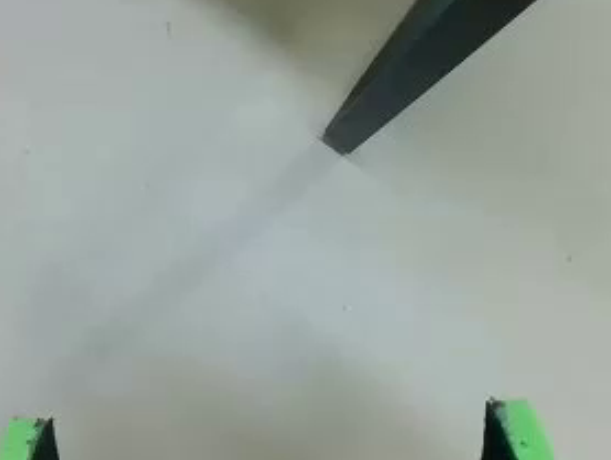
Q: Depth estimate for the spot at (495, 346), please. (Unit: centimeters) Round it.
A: Approx. 27 centimeters.
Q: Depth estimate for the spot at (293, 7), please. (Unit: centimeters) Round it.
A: Approx. 27 centimeters.
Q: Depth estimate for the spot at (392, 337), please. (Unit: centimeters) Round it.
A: Approx. 27 centimeters.
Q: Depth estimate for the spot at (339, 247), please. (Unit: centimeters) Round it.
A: Approx. 27 centimeters.
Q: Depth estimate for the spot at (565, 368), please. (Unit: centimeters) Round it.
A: Approx. 28 centimeters.
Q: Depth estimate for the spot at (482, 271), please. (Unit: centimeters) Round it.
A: Approx. 28 centimeters.
